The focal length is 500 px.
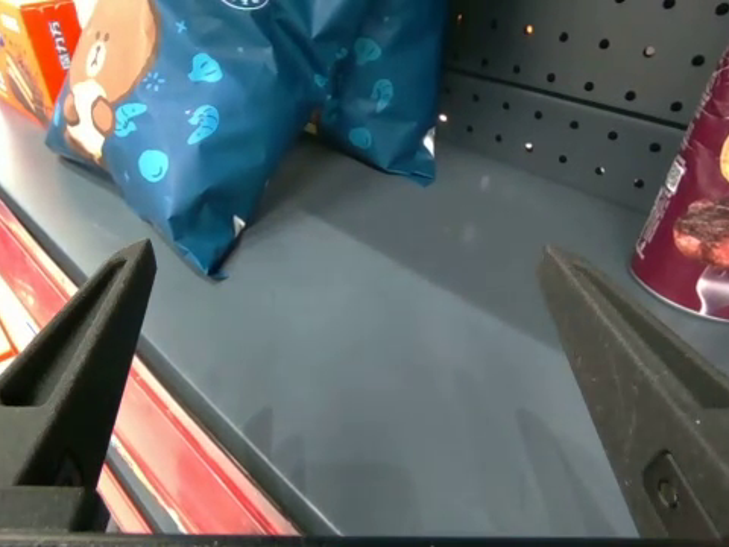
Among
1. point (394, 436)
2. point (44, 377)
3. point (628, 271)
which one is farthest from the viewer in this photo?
point (628, 271)

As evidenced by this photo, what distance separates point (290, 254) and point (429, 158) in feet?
0.491

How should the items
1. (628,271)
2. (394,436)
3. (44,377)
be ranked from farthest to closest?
1. (628,271)
2. (394,436)
3. (44,377)

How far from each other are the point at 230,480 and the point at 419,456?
76 millimetres

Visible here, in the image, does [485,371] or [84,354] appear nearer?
[84,354]

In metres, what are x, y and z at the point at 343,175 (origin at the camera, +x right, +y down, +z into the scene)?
(-0.015, -0.071, 0.360)

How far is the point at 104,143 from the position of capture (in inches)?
10.81

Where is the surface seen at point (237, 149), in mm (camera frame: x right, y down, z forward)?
(-74, -72, 284)

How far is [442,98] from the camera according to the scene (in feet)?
1.309

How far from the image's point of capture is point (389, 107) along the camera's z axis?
0.368 meters

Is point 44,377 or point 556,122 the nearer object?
point 44,377

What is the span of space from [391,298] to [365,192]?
104mm

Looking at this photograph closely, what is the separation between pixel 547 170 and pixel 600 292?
0.301 metres

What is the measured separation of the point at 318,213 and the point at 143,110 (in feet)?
0.397

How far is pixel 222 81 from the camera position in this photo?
272mm

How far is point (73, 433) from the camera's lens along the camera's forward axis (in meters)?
0.076

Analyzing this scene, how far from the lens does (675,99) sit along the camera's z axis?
1.076 ft

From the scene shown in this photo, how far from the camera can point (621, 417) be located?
0.097 m

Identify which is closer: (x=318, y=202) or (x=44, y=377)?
(x=44, y=377)

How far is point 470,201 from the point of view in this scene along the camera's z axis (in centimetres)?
34.1

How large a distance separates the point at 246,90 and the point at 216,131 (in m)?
0.030

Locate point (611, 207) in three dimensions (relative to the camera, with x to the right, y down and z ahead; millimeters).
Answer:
(165, -45, 354)

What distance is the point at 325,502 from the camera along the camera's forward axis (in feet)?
0.602
